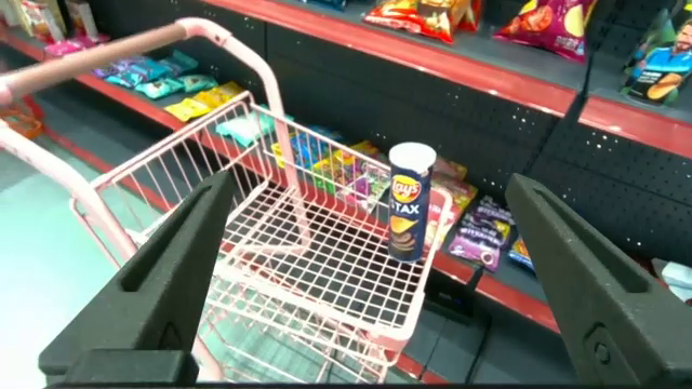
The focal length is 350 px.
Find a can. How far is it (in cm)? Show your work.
Position in the image: (409, 205)
Edges: (389, 200), (428, 205)
Span in pixels = sqrt((428 - 389)**2 + (205 - 200)**2) = 39 px
True span ~ 6.2 cm
Distance from the camera = focal length * true span / span in pixels = 350 * 6.2 / 39 = 55.6 cm
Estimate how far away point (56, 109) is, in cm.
178.7
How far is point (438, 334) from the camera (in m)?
1.067
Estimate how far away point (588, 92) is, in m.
0.505
